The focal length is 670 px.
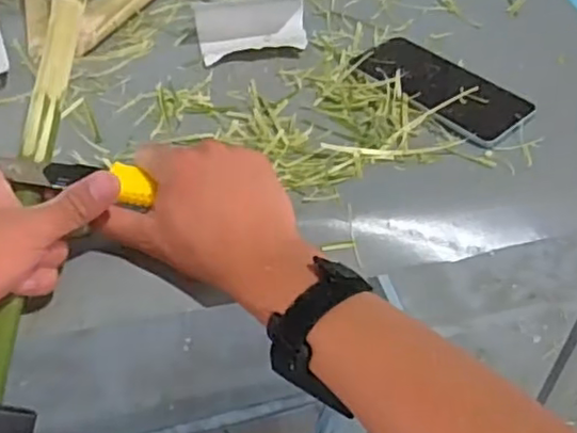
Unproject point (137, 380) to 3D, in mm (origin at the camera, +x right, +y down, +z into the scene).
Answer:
(-293, 320, 1339)

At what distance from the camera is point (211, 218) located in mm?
406

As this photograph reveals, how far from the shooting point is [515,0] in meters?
0.710

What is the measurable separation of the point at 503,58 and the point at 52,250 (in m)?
0.449

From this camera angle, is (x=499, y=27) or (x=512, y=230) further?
(x=499, y=27)

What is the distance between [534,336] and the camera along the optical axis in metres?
1.501

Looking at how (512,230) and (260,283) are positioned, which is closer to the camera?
(260,283)

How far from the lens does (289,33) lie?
666mm

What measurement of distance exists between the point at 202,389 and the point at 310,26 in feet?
2.941

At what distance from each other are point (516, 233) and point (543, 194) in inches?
1.48

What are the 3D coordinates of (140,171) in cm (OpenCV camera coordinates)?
(-9.4, -2.9, 43.6)

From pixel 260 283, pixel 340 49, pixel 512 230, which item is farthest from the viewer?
pixel 340 49

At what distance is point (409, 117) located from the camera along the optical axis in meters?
0.559

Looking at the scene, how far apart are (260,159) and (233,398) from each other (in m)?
1.018

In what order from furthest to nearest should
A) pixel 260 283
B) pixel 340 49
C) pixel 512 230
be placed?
pixel 340 49 → pixel 512 230 → pixel 260 283

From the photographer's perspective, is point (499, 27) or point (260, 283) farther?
point (499, 27)

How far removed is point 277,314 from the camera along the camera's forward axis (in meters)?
0.391

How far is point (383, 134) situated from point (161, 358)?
0.950 metres

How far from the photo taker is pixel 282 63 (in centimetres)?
62.8

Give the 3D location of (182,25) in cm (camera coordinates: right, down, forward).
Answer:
(-10.4, -19.1, 67.4)

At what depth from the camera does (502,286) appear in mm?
1640

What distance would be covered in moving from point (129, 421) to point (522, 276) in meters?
0.979

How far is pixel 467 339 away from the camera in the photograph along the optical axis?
1.574 meters
